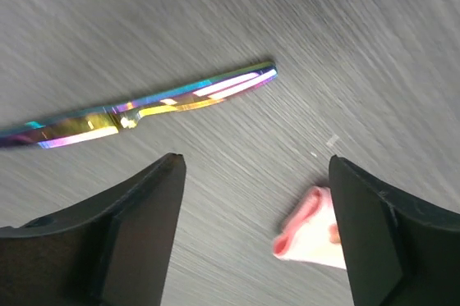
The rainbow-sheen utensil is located 13 cm from the end effector's fingertips.
